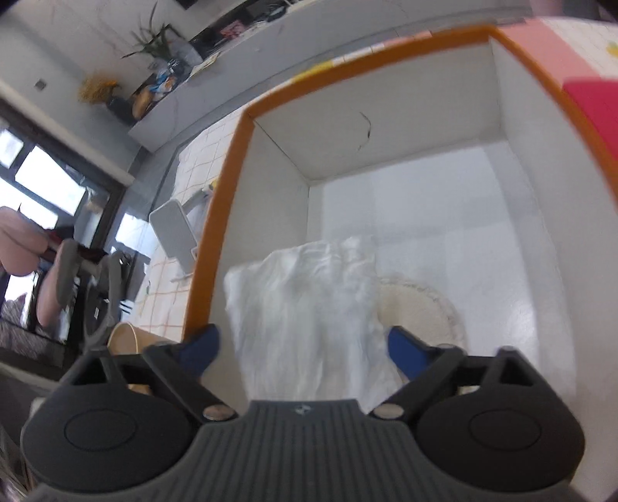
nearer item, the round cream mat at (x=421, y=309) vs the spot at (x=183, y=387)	the spot at (x=183, y=387)
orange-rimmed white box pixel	(x=232, y=182)
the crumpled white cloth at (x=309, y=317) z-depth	12.8 centimetres
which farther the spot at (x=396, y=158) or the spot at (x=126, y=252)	the spot at (x=126, y=252)
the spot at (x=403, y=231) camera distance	22.7 centimetres
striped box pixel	not visible
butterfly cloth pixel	not in this picture
